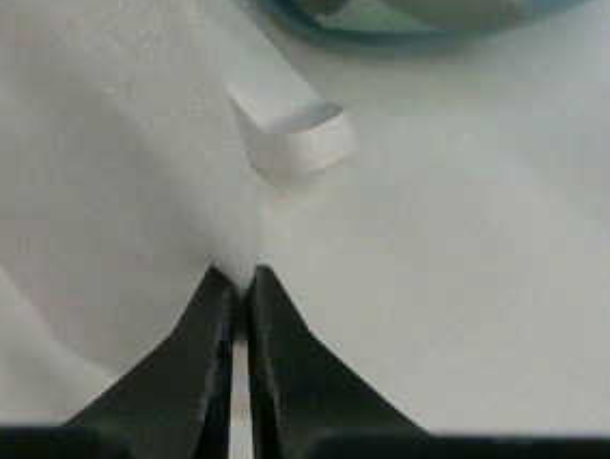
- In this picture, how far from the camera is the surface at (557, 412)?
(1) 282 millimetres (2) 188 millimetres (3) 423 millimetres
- 1
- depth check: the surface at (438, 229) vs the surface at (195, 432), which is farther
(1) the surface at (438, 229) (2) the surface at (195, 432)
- 1
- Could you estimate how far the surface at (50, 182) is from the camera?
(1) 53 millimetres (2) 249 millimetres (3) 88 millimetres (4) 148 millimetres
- 4
